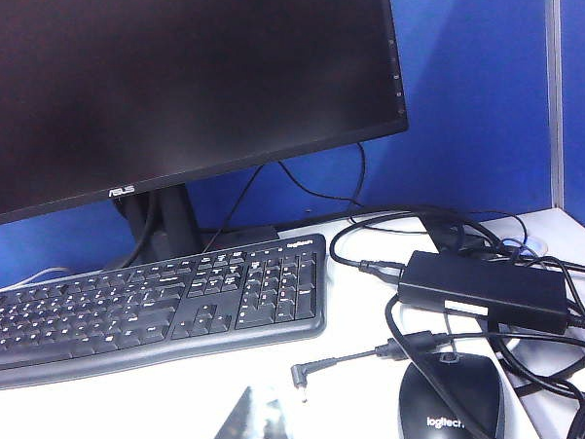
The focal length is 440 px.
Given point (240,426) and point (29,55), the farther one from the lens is point (29,55).
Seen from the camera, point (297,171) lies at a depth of 63.5 cm.
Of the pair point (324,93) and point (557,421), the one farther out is point (324,93).
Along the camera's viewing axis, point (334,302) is 44.3 cm out.
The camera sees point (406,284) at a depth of 39.2 cm.
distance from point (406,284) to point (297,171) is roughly 29.0 cm
